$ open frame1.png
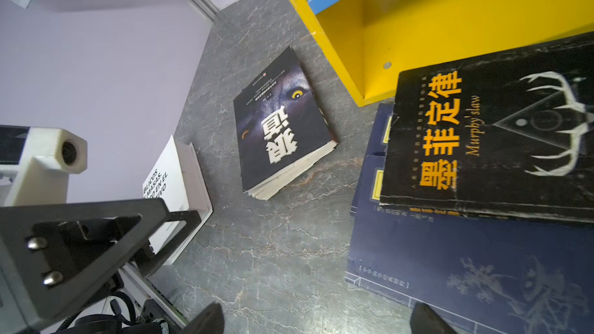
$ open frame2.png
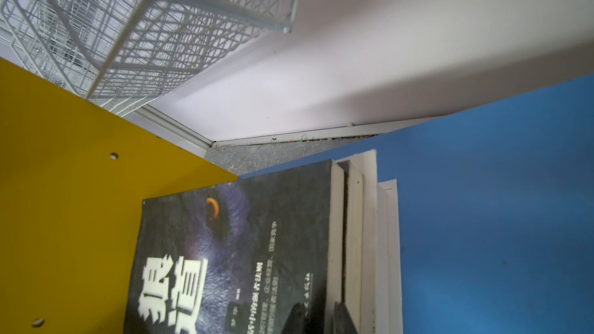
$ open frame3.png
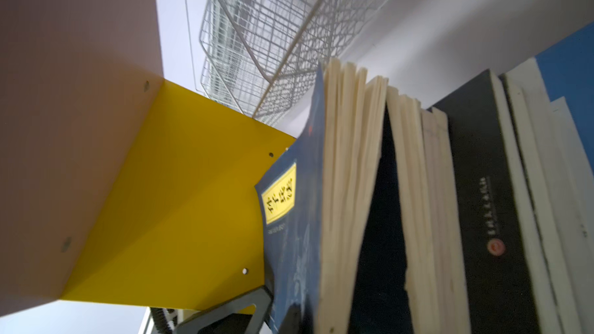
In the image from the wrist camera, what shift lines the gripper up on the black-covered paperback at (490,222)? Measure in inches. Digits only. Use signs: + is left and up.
-3.0, 1.3
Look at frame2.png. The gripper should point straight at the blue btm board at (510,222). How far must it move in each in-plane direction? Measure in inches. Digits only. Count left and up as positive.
-4.4, 0.6
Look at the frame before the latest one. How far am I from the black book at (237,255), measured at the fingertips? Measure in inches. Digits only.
2.4
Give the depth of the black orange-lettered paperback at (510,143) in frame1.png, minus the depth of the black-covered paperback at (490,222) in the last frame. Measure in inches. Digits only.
3.2
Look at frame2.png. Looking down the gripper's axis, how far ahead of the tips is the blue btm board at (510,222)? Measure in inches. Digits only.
1.6
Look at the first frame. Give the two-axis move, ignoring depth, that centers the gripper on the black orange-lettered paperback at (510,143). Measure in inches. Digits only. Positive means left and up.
-6.2, 1.6
